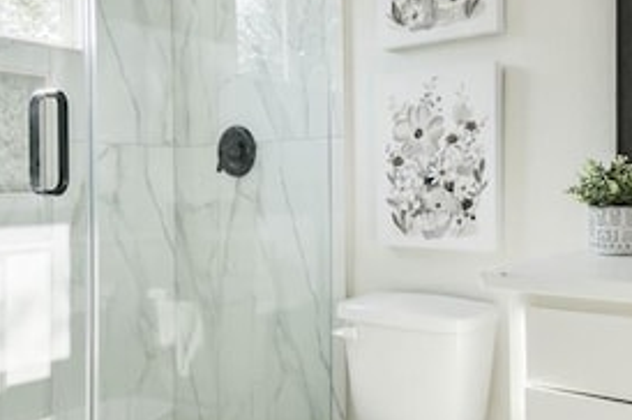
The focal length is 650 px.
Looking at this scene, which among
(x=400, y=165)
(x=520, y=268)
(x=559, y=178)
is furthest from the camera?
(x=400, y=165)

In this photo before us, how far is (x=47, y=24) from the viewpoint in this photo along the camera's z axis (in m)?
2.09

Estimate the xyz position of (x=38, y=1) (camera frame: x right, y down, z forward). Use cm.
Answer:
(-77, -60, 207)

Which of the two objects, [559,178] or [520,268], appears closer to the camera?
[520,268]

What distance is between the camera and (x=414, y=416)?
1529 mm

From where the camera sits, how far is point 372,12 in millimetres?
1860

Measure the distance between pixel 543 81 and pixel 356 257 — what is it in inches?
30.2

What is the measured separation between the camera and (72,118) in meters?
1.94

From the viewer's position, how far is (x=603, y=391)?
0.97 m

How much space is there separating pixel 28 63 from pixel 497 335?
1529 millimetres

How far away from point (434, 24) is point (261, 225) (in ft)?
2.70

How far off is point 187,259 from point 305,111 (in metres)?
0.60

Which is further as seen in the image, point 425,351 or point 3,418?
point 3,418

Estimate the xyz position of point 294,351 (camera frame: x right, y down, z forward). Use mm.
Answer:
(-48, 431, 2049)

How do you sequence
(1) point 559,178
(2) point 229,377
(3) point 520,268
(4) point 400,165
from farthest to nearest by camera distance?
1. (2) point 229,377
2. (4) point 400,165
3. (1) point 559,178
4. (3) point 520,268

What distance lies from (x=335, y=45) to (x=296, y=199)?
18.8 inches

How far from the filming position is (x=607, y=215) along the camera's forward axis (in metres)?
1.23

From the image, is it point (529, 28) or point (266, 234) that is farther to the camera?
point (266, 234)

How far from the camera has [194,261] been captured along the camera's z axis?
2.18 meters

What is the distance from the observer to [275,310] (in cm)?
207

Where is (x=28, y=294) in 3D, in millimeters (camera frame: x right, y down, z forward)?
(-775, 234, 2055)

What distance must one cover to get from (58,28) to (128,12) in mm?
210

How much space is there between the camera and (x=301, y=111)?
201cm
